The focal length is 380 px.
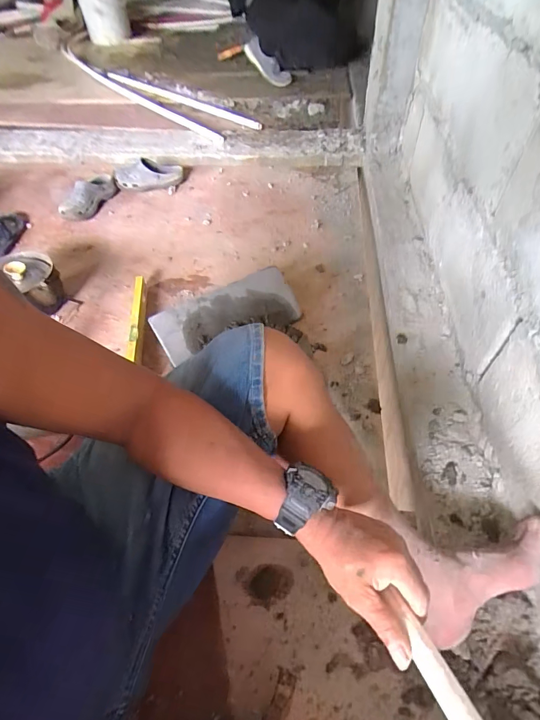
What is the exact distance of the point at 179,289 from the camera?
1.028 metres

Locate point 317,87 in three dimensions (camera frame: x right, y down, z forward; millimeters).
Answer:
(233, -1346, 1895)

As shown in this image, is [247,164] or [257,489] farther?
[247,164]

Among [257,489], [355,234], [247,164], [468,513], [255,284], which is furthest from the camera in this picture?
[247,164]

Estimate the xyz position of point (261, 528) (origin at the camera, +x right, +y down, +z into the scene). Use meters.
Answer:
(-0.013, 0.274, 0.626)

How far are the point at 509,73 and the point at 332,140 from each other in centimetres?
87.9

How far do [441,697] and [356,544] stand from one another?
11.9 cm

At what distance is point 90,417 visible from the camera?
1.053 feet

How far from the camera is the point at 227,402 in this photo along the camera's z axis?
0.432 metres

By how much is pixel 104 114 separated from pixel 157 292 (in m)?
1.610

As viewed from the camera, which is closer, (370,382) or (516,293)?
(516,293)

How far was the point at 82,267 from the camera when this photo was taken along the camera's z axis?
1.120 meters

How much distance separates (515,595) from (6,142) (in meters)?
2.176

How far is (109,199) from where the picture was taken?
1333 millimetres

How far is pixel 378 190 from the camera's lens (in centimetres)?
125.7

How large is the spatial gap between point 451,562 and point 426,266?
0.708 meters

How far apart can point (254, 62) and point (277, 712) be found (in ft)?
8.694

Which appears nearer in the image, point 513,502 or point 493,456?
point 513,502

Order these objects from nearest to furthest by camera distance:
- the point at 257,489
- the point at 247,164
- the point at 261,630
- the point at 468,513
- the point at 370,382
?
the point at 257,489
the point at 261,630
the point at 468,513
the point at 370,382
the point at 247,164

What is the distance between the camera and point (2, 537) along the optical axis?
0.289m

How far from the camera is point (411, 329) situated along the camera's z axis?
0.851 m

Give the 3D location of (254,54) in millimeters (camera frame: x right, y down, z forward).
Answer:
(-80, -1616, 2028)

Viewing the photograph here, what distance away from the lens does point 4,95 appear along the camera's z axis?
6.590 feet
